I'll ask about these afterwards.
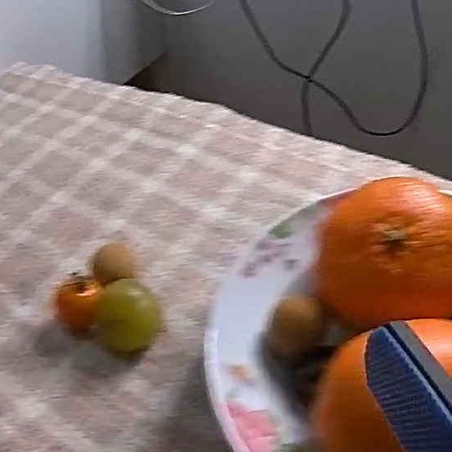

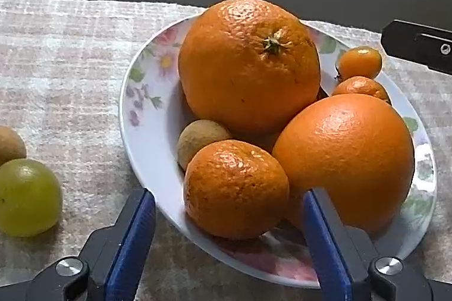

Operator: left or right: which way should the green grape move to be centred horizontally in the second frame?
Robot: right
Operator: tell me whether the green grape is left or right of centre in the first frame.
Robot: left
